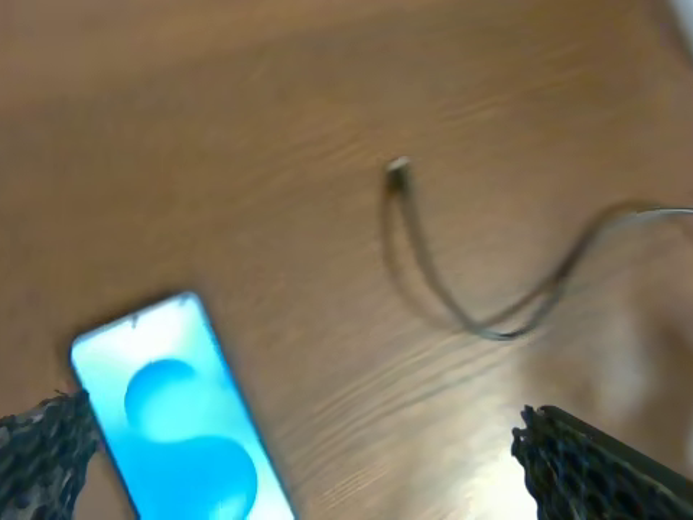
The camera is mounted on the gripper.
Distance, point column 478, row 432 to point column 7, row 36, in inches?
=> 15.2 inches
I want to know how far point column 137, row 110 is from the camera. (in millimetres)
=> 281 millimetres
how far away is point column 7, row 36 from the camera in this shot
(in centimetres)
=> 26.2 centimetres
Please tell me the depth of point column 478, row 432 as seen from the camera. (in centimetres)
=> 32.4 centimetres
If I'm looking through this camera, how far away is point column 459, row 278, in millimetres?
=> 339 millimetres
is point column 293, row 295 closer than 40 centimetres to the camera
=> Yes
